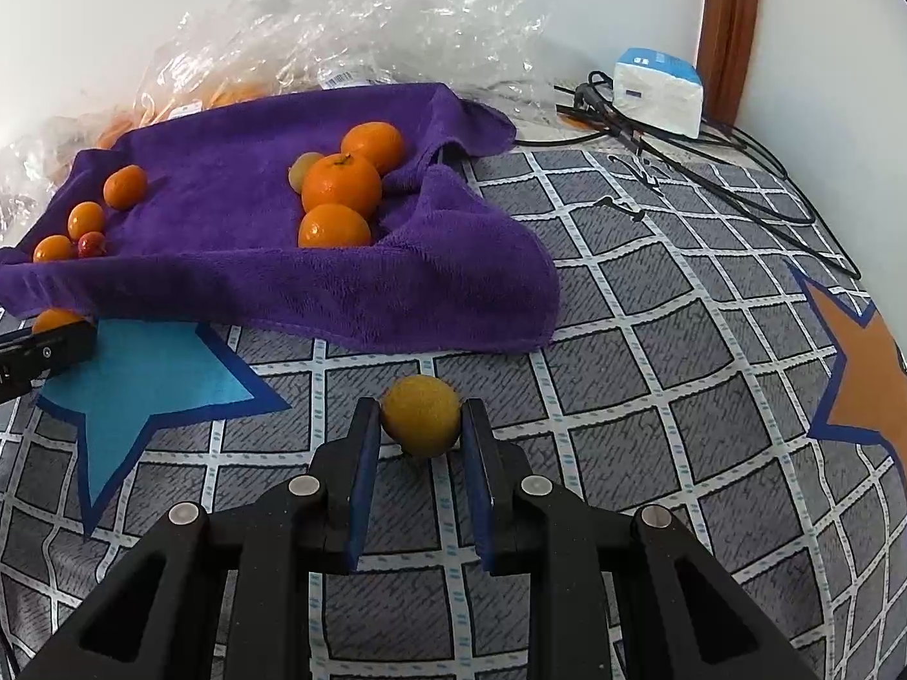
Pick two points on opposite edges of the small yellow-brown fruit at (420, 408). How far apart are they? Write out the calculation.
Actual size ≈ 2.4 cm
Endpoints: (420, 375), (420, 456)
Size in the image = 456 - 375 = 81 px
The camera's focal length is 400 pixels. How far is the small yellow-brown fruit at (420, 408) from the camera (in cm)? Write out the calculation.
Distance from the camera = focal length · actual size / size in the image = 400 · 2.4 / 81 = 11.9 cm
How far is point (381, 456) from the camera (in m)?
0.128
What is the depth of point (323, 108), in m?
0.284
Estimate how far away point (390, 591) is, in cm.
9.7
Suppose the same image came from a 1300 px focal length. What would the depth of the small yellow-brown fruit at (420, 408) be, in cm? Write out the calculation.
Distance from the camera = focal length · actual size / size in the image = 1300 · 2.4 / 81 = 38.5 cm
